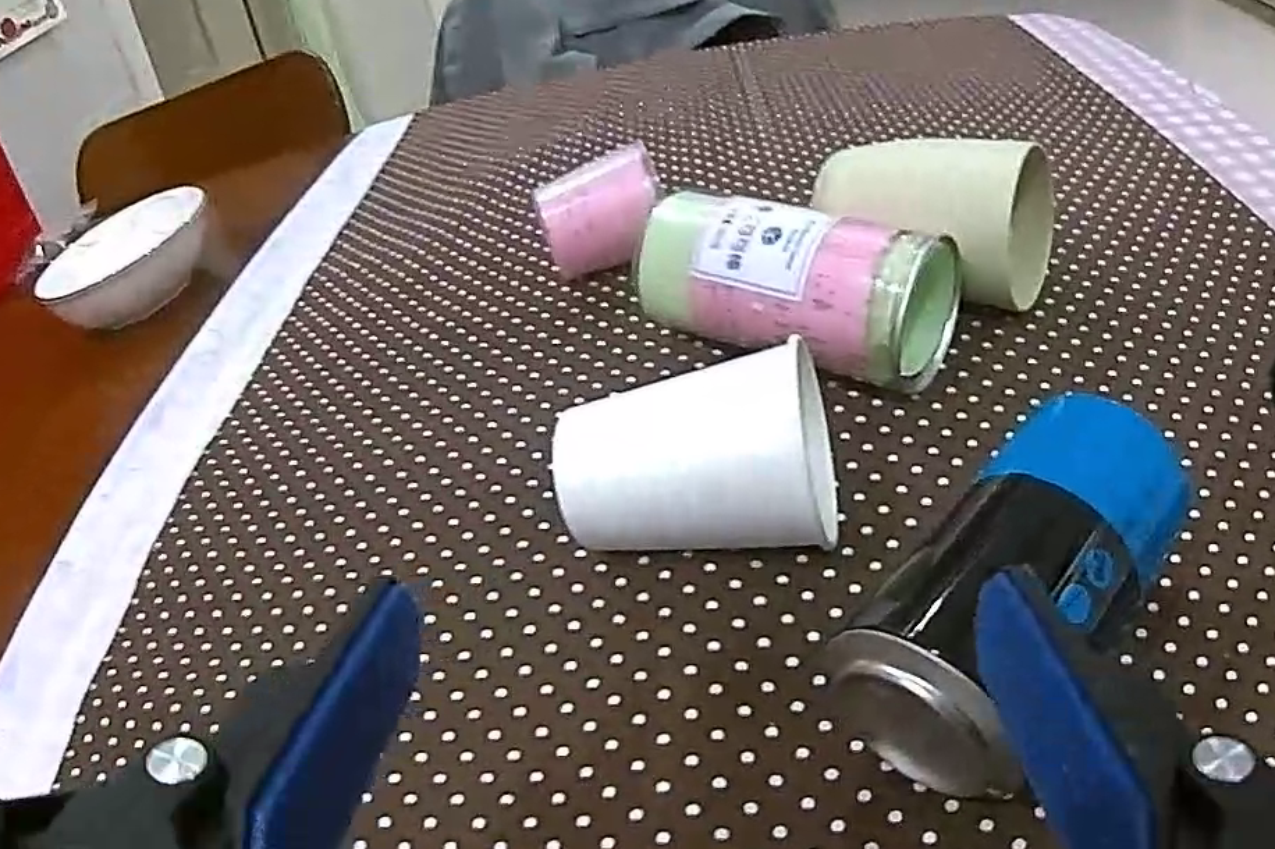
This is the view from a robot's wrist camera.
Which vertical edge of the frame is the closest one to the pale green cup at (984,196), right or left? Right
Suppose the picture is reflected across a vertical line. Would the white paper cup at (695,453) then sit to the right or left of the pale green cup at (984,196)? Right
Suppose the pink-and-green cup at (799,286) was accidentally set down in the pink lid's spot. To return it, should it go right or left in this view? Right
